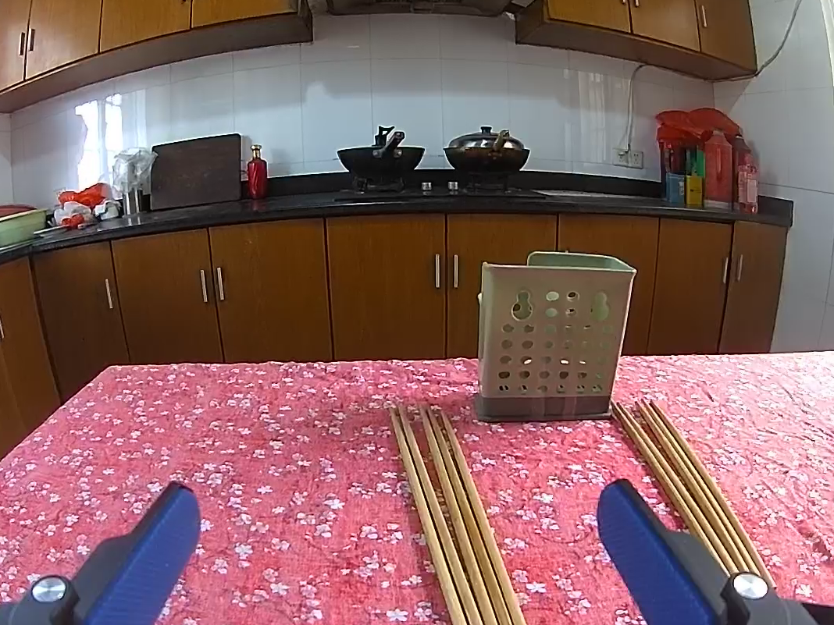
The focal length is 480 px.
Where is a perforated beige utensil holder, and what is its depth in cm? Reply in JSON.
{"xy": [557, 312], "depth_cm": 38.0}
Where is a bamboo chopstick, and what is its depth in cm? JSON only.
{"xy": [396, 421], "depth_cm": 41.7}
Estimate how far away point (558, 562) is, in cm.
25.4
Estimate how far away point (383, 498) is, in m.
0.321
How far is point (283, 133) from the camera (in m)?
1.799
